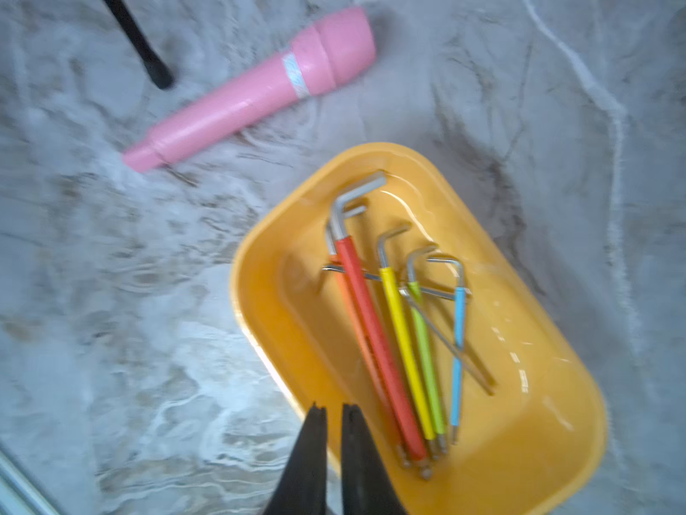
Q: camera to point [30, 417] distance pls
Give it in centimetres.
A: 28.8cm
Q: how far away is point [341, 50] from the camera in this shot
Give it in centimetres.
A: 21.3cm
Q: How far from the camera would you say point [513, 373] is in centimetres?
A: 24.2cm
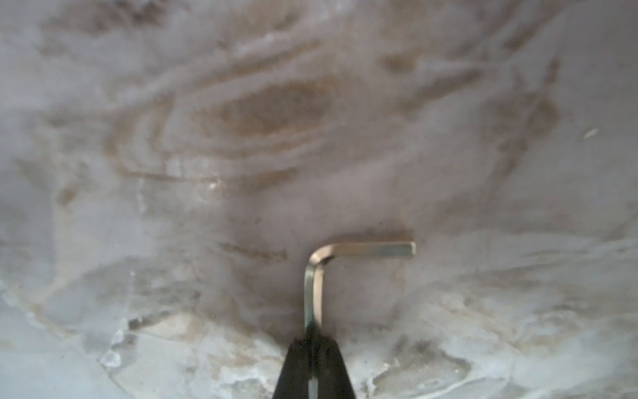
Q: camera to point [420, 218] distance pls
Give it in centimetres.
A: 7.3cm
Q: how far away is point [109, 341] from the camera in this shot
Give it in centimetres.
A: 9.0cm
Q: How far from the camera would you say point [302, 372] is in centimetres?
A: 7.9cm
